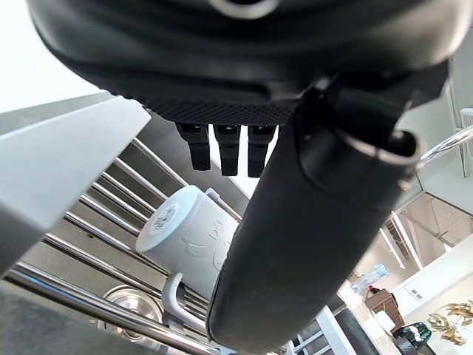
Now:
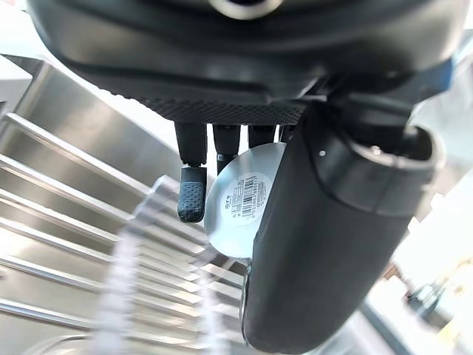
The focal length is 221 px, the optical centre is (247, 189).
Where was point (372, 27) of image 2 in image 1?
on the gripper
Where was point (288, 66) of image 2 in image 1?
on the gripper
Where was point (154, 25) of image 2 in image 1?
on the gripper
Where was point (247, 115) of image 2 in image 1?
on the gripper
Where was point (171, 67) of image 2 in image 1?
on the gripper
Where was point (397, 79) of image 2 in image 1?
on the gripper
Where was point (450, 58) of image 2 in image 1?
on the gripper
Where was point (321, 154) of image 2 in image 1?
moved
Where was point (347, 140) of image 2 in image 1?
on the gripper
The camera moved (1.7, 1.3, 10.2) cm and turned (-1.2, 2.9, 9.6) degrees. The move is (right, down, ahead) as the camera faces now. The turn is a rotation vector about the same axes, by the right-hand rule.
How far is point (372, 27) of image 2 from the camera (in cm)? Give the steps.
Same point in image 1: it moves with the camera, so can't triangulate
Depth ~ 3.6 cm
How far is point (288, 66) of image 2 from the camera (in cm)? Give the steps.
Same point in image 1: it moves with the camera, so can't triangulate
Depth ~ 4.3 cm
